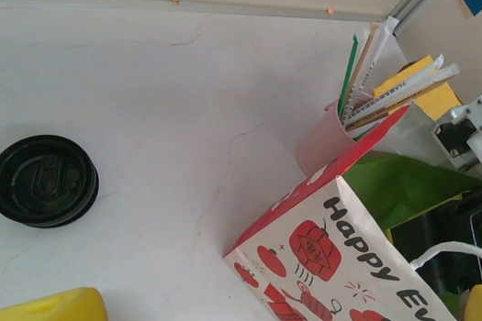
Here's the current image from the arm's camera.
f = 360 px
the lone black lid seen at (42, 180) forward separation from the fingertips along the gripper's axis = 24.7 centimeters
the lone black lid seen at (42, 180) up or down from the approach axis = Down
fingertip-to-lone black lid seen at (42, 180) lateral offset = Left 23.9 centimeters
